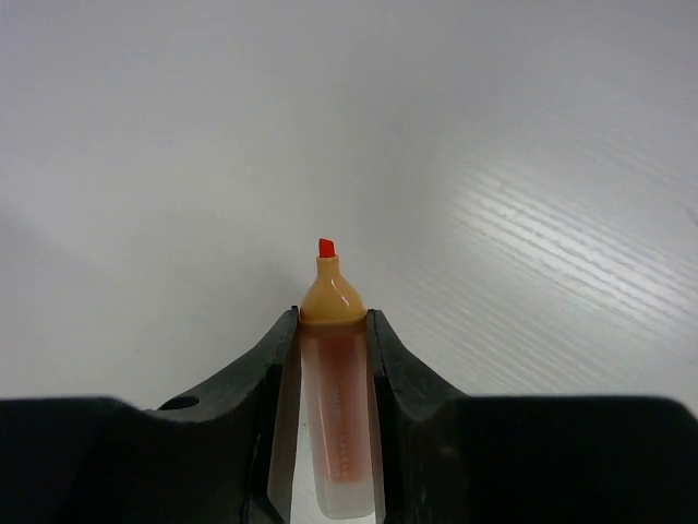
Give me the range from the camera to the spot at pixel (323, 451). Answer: ~15.0 centimeters
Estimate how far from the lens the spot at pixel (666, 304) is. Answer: ~20.8 centimeters
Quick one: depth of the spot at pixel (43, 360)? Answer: ~26.0 centimeters
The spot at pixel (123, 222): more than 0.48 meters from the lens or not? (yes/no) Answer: No
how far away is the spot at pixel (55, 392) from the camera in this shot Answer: ~25.9 centimeters
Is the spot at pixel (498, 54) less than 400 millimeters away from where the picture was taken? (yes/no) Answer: Yes
